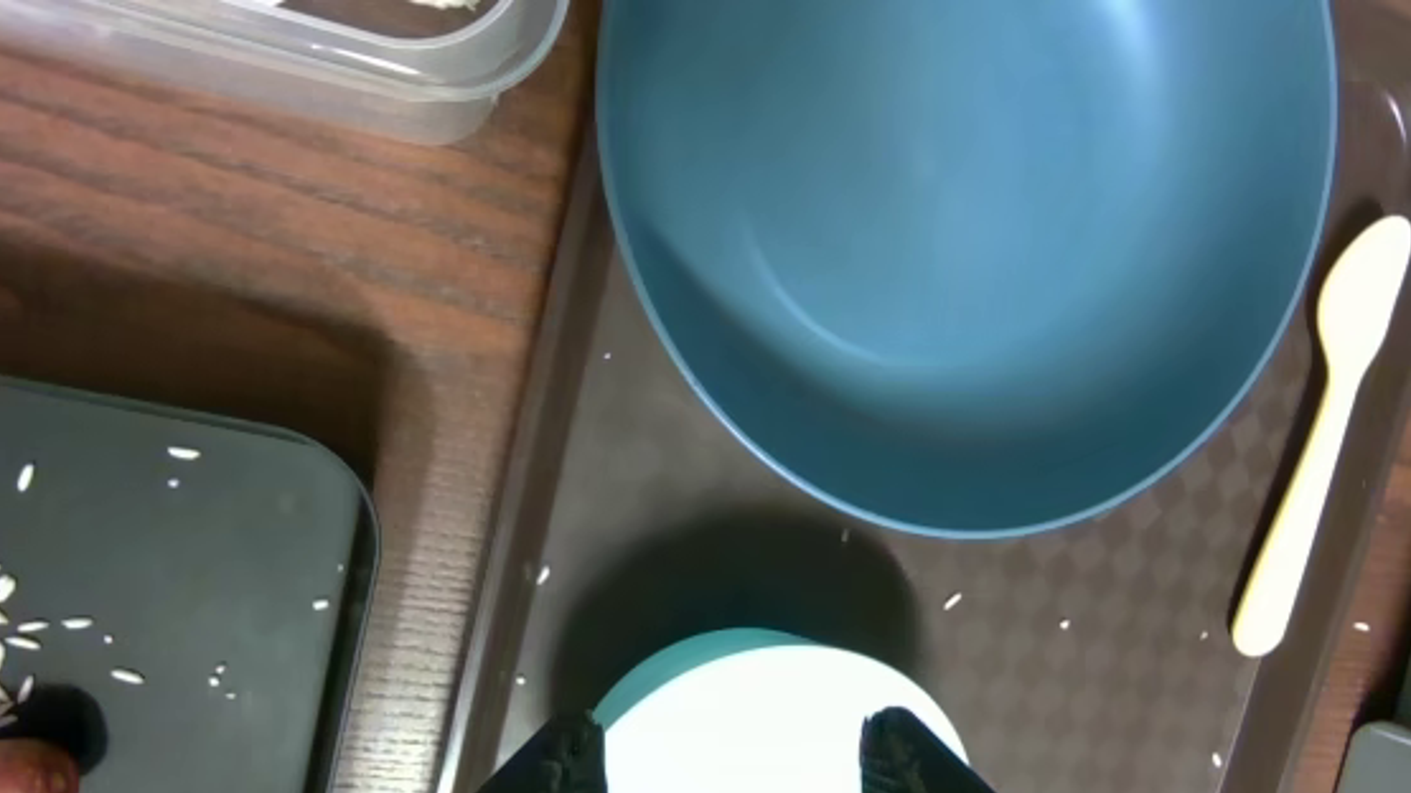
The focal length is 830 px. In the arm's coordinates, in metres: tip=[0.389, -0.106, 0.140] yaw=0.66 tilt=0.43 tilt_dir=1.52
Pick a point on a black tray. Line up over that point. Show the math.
Black tray: pixel (1130, 728)
Going straight down, the gripper lands at: (573, 512)
Error right in the image ~ 0.196 m
Error up in the image ~ -0.088 m
Image right, in the arm's axes = (cos(yaw), sin(yaw)) = (cos(0.66), sin(0.66)) = (0.790, 0.613)
Image up, in the arm's axes = (-sin(yaw), cos(yaw)) = (-0.613, 0.790)
Move = error right * image right + error up * image up = 0.196 * (0.790, 0.613) + (-0.088) * (-0.613, 0.790) = (0.209, 0.051) m
New position = tip + move = (0.389, -0.106) + (0.209, 0.051) = (0.598, -0.055) m
Length of the move = sqrt(0.209**2 + 0.051**2) = 0.215 m
Lined up before the move (within 0.02 m)? 0.215 >= 0.02, so no
